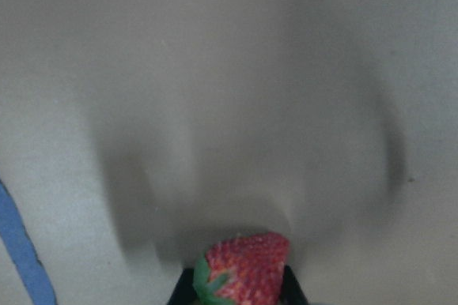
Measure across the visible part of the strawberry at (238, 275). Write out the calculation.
Actual size ≈ 3.2 cm
Endpoints: (195, 267), (281, 284)
Size in pixels = √((281 - 195)² + (284 - 267)²) = 88 px
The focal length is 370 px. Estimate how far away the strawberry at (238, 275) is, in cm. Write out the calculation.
Distance = focal length × actual size / size in pixels = 370 × 3.2 / 88 = 13.5 cm
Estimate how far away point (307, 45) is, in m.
0.122
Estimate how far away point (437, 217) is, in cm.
15.4
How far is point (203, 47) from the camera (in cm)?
11.9
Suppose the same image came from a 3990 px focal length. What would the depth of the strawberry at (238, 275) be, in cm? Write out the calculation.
Distance = focal length × actual size / size in pixels = 3990 × 3.2 / 88 = 145.1 cm
